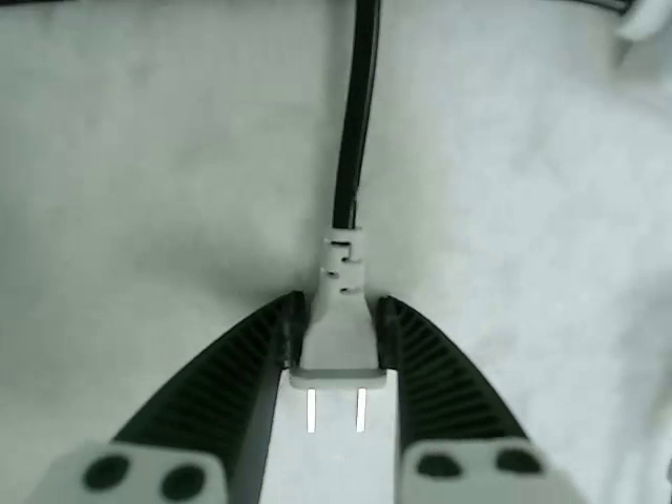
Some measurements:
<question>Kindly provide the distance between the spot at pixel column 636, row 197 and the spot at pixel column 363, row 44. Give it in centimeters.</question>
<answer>roughly 9.1 cm</answer>
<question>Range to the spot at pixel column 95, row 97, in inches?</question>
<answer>roughly 4.9 in</answer>
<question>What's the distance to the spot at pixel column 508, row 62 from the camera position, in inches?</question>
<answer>roughly 5.0 in</answer>
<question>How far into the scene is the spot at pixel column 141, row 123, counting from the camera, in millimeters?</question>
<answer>roughly 127 mm</answer>
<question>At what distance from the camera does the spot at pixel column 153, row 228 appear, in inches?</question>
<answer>roughly 5.3 in</answer>
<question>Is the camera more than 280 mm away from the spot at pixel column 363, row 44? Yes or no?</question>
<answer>no</answer>
